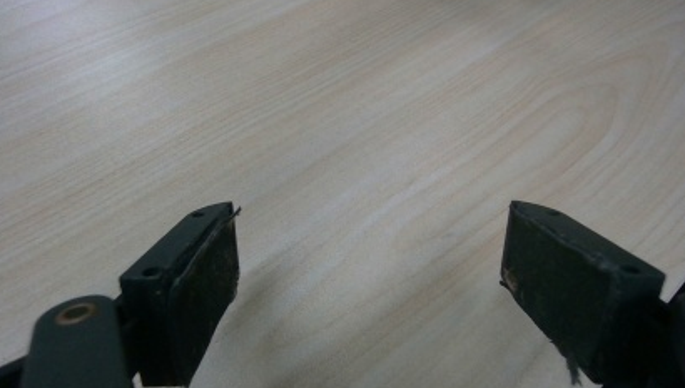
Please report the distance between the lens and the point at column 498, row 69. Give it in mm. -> I'd say 164 mm.
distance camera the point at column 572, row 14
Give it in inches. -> It's about 7.3 in away.
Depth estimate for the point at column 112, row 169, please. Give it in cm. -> It's 13.1 cm away.
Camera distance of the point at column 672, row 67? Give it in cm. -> I'd estimate 16.8 cm.
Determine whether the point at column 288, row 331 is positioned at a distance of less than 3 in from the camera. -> nope
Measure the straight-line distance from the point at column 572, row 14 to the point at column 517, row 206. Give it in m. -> 0.160 m
